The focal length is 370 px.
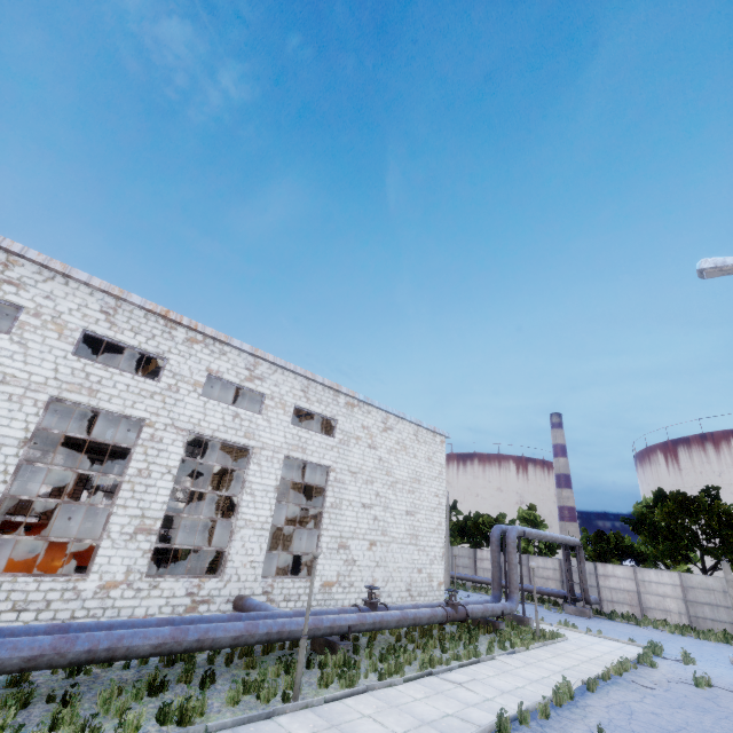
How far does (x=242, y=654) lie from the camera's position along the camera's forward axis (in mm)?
11430

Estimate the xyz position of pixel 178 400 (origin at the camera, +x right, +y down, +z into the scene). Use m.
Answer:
(-7.49, 1.34, 14.57)

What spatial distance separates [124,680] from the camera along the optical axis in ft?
29.9

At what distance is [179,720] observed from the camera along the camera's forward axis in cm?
743

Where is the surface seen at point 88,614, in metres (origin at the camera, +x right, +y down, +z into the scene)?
(-8.56, 7.64, 11.30)

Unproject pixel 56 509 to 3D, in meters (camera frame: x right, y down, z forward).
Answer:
(-20.87, 9.60, 24.69)

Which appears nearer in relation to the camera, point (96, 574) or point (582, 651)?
point (96, 574)

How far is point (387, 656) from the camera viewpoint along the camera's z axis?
40.9ft

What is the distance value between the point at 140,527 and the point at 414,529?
15176mm

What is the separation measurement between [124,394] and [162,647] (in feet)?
27.1

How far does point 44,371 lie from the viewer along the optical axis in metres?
11.9

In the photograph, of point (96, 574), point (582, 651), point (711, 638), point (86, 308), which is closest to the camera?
point (96, 574)

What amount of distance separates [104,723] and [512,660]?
1371 centimetres

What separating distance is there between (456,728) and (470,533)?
38446 mm

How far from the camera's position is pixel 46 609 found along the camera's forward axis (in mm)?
10680

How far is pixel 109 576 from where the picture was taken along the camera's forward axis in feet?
38.9

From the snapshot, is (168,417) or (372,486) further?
(372,486)

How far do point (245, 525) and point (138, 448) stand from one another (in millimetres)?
5297

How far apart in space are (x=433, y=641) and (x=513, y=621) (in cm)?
780

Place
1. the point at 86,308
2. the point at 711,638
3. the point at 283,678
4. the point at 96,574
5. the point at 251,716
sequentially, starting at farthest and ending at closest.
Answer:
the point at 711,638 > the point at 86,308 > the point at 96,574 > the point at 283,678 > the point at 251,716

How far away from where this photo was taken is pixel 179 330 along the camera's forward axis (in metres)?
15.2

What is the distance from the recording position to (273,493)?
54.1 feet

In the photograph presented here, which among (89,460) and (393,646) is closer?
(393,646)
